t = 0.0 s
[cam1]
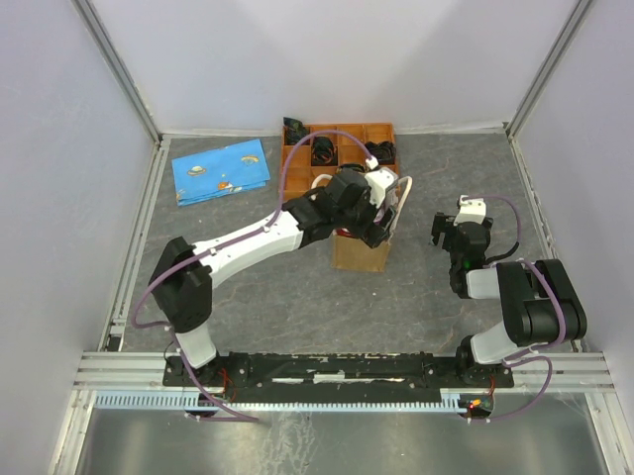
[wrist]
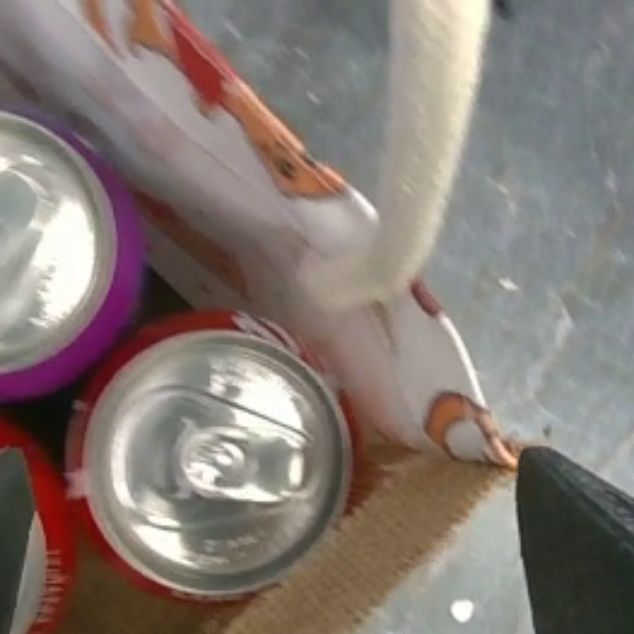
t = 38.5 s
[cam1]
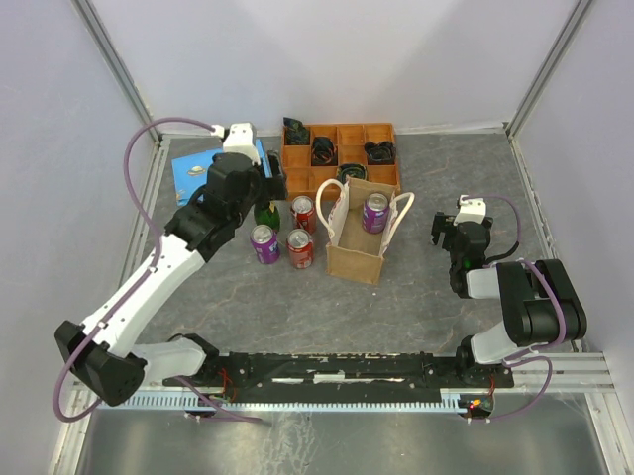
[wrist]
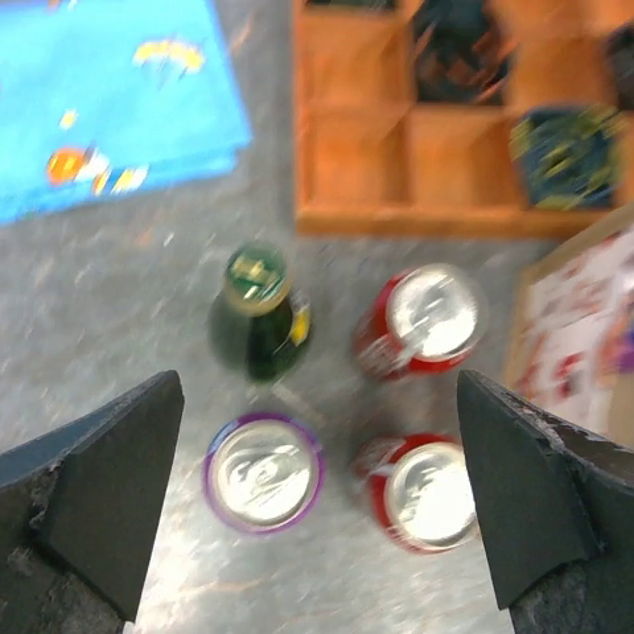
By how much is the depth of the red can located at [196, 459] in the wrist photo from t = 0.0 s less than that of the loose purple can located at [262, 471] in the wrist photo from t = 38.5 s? 0.082 metres.
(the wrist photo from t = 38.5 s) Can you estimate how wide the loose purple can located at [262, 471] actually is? 0.061 metres.
